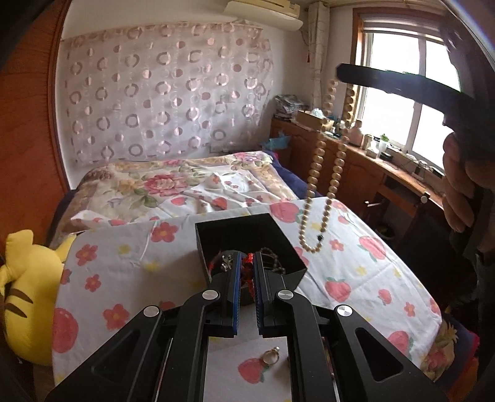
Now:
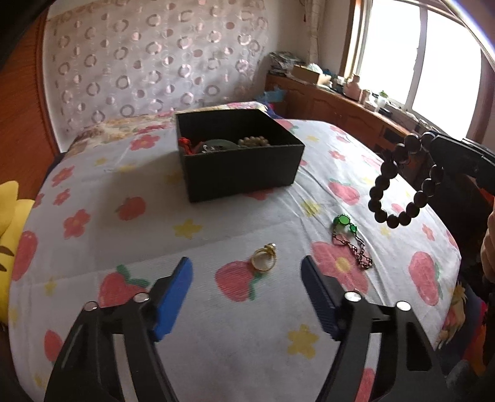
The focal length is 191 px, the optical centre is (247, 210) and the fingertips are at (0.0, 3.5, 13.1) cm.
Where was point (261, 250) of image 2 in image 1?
[269, 351]
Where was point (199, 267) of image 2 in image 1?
[225, 363]
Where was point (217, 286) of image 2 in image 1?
[238, 374]
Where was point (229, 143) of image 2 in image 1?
[244, 256]
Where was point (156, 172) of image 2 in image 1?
[180, 276]
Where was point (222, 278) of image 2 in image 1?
[242, 369]
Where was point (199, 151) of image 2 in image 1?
[218, 263]
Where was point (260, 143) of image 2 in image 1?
[271, 258]
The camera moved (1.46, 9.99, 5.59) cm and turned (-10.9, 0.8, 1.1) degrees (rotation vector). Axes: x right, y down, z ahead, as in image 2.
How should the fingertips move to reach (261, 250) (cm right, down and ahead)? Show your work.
Match in image 1: (269, 351)
Lens distortion: too large to triangulate
Estimated depth ≈ 15.8 cm
Right of the camera = (x − centre x) × depth ÷ focal length = (261 − 247) × 15.8 ÷ 191 = 1.2 cm
Down from the camera = (y − centre y) × depth ÷ focal length = (250 − 210) × 15.8 ÷ 191 = 3.3 cm
From the fingertips = (right, down, depth) − fingertips = (1.2, 3.3, 15.8) − (0.0, 3.5, 13.1) = (1.2, -0.2, 2.7) cm
If I closed now, would that point be between the fingertips? no
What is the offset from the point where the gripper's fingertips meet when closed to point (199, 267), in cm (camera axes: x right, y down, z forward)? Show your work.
Match in image 1: (225, 363)
Lens distortion: too large to triangulate
Estimated depth ≈ 14.5 cm
Right of the camera ≈ -3.9 cm
Down from the camera ≈ 4.6 cm
From the fingertips = (right, down, depth) − fingertips = (-3.9, 4.6, 14.5) − (0.0, 3.5, 13.1) = (-3.9, 1.1, 1.4) cm
If I closed now, would that point be between the fingertips? maybe
